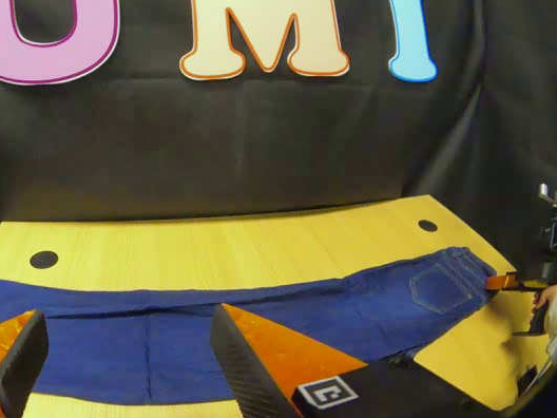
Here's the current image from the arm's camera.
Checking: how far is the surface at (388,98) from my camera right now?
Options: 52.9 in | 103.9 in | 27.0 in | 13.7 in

27.0 in

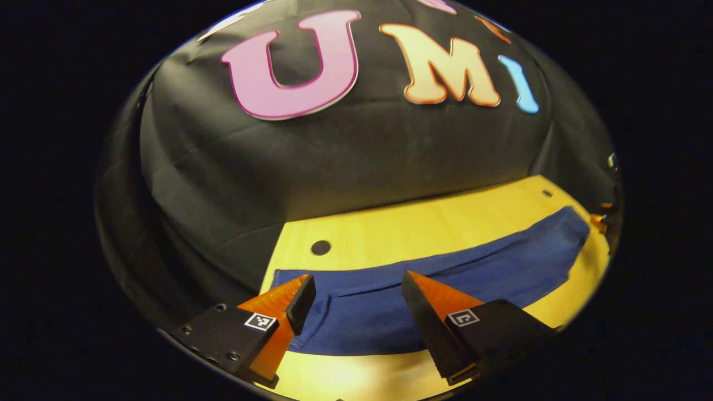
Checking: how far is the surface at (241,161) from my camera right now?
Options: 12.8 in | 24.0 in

12.8 in

